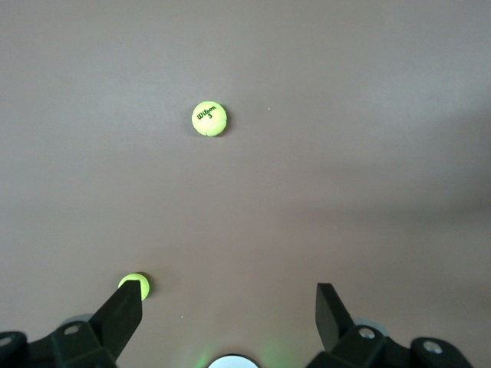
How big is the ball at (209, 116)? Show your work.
Real size ≈ 6.6 cm
Edges: (209, 101), (209, 136)
Size in pixels = 136 - 101 = 35 px
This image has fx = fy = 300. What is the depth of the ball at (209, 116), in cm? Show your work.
Depth = focal length · real size / size in pixels = 300 · 6.6 / 35 = 56.6 cm
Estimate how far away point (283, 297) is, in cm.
70.2
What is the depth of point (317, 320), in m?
0.157
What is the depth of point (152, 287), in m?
0.708
